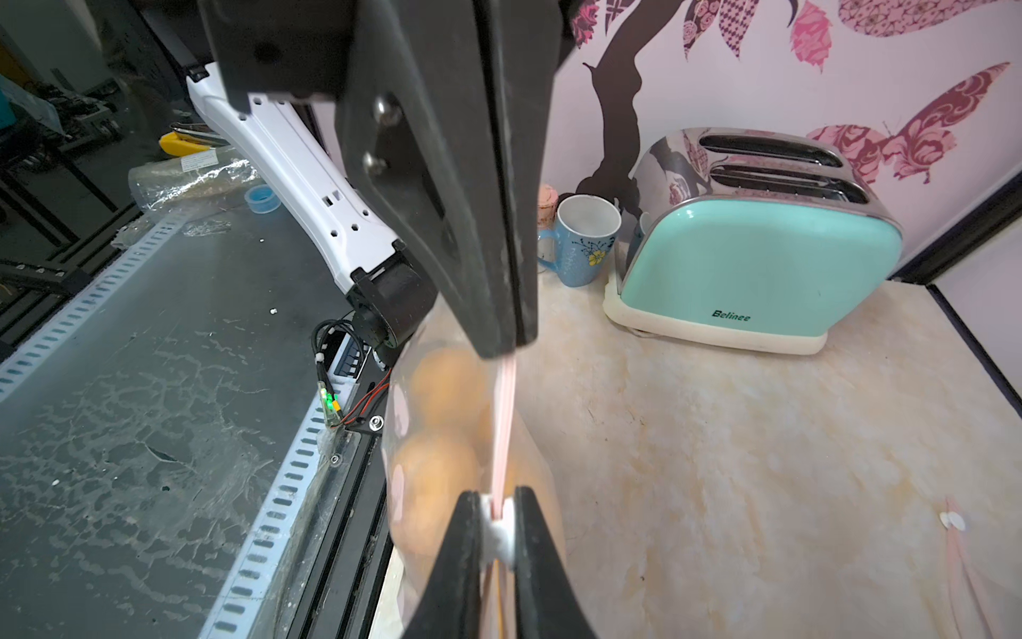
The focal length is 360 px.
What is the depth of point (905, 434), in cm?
41.3
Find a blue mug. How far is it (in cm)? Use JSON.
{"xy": [583, 234], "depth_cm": 48.8}
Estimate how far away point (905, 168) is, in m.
0.496
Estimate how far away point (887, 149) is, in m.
0.482
